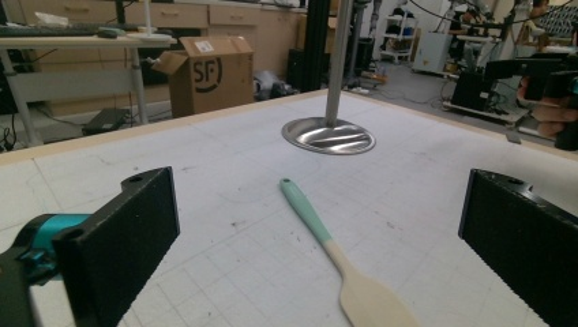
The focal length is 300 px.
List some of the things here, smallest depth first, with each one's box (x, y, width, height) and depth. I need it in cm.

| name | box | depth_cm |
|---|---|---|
| spatula with green handle | [279, 178, 140, 149] | 20.6 |
| white desk | [0, 93, 578, 234] | 23.3 |
| metal stand | [282, 0, 94, 154] | 46.2 |
| black keyboard | [0, 26, 95, 12] | 127.7 |
| black keyboard | [70, 22, 72, 11] | 153.0 |
| white desk | [0, 37, 174, 109] | 154.8 |
| cardboard box | [153, 37, 101, 80] | 188.5 |
| wooden drawer cabinet | [30, 49, 71, 15] | 193.7 |
| wooden drawer cabinet | [255, 10, 45, 68] | 327.5 |

